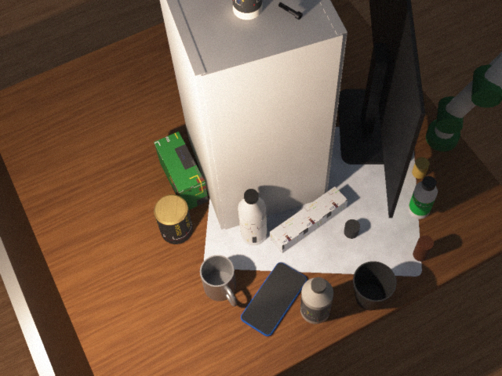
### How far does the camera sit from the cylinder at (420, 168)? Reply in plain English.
The cylinder at (420, 168) lies at roughly 1.62m from the camera.

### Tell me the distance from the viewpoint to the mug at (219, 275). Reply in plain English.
The scene depth at the mug at (219, 275) is 1.55m.

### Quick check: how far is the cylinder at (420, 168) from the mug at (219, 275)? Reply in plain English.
The segment joining the cylinder at (420, 168) and the mug at (219, 275) has a length of 0.52m.

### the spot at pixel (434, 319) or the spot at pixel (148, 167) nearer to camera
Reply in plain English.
Of the spot at pixel (434, 319) and the spot at pixel (148, 167), the lower depth value goes to the spot at pixel (148, 167).

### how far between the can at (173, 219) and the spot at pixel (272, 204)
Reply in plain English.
The direct distance between the can at (173, 219) and the spot at pixel (272, 204) works out to 0.23m.

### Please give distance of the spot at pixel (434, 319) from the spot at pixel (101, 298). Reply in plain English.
The 3D distance between the spot at pixel (434, 319) and the spot at pixel (101, 298) comes to 1.08m.

